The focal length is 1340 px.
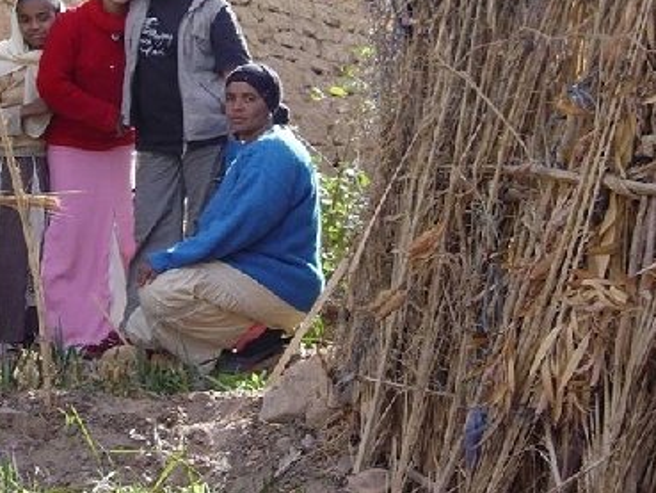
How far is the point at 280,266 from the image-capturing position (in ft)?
14.2

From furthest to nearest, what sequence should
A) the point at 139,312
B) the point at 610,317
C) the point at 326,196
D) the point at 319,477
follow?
1. the point at 326,196
2. the point at 139,312
3. the point at 319,477
4. the point at 610,317

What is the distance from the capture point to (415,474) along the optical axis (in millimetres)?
2916

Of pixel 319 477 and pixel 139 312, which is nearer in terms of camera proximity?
pixel 319 477

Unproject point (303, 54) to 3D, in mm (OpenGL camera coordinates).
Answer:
(-134, 1043, -7238)

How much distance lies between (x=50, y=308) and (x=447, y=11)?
7.61 ft

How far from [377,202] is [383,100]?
0.84 feet

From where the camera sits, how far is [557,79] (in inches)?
109

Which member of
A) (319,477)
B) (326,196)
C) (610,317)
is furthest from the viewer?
(326,196)

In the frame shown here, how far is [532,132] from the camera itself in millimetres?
2806

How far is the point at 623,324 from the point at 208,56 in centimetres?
248

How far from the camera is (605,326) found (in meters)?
2.61

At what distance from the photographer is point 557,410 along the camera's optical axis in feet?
8.65

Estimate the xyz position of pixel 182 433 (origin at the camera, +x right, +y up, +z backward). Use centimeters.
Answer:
(-39, -50, -362)

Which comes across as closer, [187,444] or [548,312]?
[548,312]

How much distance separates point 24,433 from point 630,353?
1.76 meters

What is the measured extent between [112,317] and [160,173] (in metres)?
0.55

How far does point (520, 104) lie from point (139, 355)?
78.1 inches

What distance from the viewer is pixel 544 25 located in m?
2.78

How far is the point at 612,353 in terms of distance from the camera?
103 inches

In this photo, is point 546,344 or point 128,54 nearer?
point 546,344

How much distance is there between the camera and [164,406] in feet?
12.7

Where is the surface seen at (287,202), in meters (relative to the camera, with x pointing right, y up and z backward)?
(-0.13, 0.14, -4.25)
